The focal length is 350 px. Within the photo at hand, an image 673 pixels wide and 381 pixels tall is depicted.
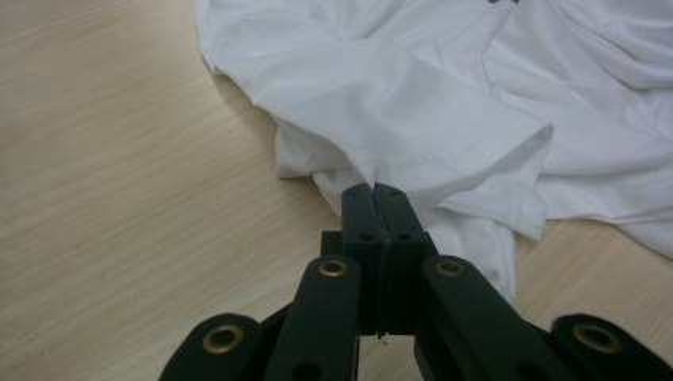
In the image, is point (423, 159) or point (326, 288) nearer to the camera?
point (326, 288)

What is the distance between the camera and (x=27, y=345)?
125 millimetres

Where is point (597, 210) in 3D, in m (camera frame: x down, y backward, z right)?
(0.009, -0.161, 0.123)

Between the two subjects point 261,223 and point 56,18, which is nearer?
point 261,223

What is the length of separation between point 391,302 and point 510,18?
0.225 metres

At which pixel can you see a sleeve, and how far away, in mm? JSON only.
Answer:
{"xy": [411, 102], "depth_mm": 156}

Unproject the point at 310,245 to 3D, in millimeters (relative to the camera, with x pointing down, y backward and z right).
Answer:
(24, -153, -12)

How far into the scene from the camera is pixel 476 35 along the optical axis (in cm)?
22.6

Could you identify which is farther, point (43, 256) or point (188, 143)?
point (188, 143)

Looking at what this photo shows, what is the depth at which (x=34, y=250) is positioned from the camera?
0.475 ft

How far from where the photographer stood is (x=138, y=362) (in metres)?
0.124

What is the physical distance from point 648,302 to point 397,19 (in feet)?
0.699

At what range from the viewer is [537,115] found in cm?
17.8

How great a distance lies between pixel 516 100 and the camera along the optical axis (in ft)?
0.601

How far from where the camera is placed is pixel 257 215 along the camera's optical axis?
159mm

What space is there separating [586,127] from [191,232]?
19.6cm

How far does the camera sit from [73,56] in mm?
216

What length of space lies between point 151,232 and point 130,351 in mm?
47
